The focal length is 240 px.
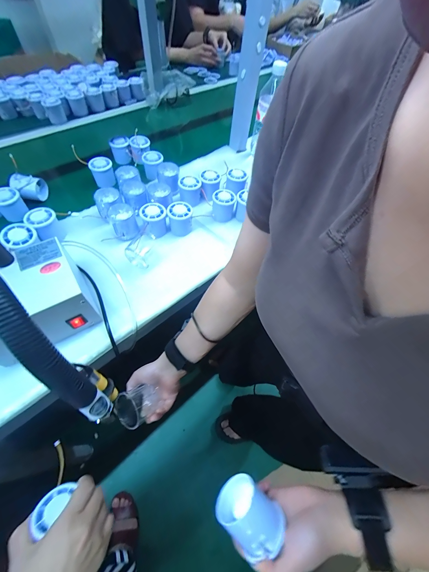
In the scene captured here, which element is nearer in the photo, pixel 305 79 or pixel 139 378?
pixel 305 79

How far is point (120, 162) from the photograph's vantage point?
2.321ft

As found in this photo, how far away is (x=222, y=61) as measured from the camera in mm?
1235

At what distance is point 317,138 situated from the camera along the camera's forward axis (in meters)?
0.15

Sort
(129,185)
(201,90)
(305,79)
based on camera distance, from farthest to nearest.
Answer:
(201,90) > (129,185) > (305,79)

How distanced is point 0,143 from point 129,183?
499mm

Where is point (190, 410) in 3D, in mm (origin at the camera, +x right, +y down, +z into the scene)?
(-106, 547, 1032)

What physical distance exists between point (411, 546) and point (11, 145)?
1147 mm

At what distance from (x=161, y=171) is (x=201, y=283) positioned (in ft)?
1.03

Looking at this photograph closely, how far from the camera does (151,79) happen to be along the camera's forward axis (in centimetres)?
89.7

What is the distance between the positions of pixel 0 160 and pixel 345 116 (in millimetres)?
1027

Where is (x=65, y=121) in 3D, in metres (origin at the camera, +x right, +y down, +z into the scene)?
(-0.505, -0.557, 0.798)

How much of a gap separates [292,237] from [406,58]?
0.344 feet

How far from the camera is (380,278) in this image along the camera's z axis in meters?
0.14

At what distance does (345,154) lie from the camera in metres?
0.15

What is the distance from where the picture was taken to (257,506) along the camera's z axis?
0.845 feet

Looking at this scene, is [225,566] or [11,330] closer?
[11,330]

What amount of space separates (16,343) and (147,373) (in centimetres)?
22.9

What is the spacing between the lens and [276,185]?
0.598 ft

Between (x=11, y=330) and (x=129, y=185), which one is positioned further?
(x=129, y=185)

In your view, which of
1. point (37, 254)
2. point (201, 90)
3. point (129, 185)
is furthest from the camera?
point (201, 90)

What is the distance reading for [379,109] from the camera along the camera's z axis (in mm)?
127

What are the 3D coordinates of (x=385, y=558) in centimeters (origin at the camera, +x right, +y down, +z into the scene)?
(15.6, 24.8, 21.4)
